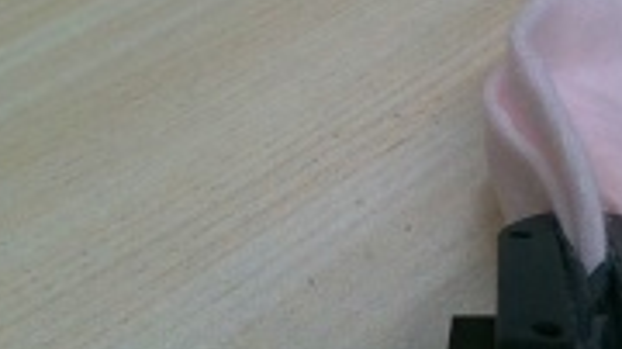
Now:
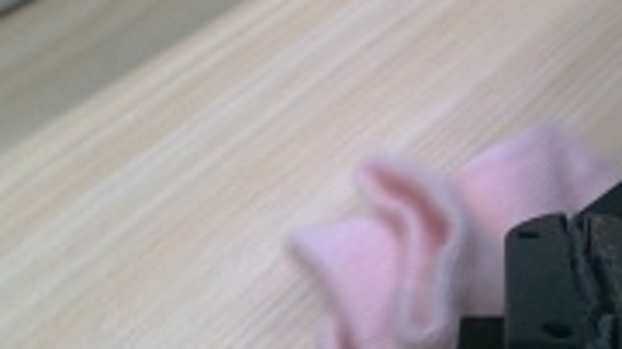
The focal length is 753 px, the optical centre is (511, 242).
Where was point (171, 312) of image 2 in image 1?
[276, 85]
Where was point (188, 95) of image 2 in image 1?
out of view
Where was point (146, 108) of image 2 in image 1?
out of view
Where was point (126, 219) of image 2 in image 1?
out of view
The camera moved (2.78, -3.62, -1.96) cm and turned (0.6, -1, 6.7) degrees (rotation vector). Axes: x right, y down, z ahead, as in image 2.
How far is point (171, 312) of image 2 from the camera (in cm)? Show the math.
In image 1: (276, 85)
Lens distortion: small
Corrected for the turn = (276, 85) rotated by (-0.6, 1, -6.7) degrees = (275, 122)
Shift in y = 122 − 312 = -190 px
Pixels from centre = 122 − 242 = -120 px
Depth = (focal length × move down − pixels from centre × move ahead) ÷ shift = (753 × (-3.62) − (-120) × (-1.96)) ÷ (-190) = (-2725.86 − 235.2) ÷ (-190) = -2961.06 ÷ (-190) = 15.6 cm
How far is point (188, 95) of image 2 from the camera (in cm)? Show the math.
In image 1: out of view, so can't triangulate
Depth by eye ≈ 18.7 cm
